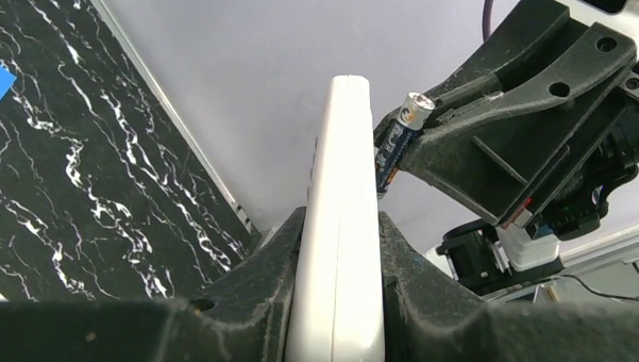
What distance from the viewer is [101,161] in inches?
24.18

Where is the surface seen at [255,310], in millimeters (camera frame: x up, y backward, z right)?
(-20, -73, -10)

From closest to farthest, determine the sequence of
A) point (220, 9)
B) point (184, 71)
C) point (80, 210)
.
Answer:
point (80, 210), point (220, 9), point (184, 71)

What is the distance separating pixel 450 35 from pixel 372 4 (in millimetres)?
134

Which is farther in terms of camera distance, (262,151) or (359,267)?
(262,151)

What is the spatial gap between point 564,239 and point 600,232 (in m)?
0.574

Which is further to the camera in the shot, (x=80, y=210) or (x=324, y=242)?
(x=80, y=210)

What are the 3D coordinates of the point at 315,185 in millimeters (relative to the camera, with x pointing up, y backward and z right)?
(-1, -112, -1)

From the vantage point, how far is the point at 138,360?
0.038 m

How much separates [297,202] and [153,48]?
1.253 ft

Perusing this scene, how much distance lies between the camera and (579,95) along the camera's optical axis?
0.605ft

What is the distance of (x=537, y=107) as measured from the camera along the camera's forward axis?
0.177 meters

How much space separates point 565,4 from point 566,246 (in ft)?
2.314

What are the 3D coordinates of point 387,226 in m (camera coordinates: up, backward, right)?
(-0.012, -0.125, 0.019)

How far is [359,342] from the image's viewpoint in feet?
0.240

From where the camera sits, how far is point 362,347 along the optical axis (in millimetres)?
73

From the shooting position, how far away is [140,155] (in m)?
0.684

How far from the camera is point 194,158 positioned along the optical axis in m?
0.803

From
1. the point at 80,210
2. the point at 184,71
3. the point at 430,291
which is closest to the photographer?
the point at 430,291

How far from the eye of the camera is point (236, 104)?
2.748ft

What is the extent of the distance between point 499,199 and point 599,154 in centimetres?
13.7

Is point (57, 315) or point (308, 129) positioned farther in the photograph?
point (308, 129)

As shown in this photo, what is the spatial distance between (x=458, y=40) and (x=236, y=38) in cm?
37.4
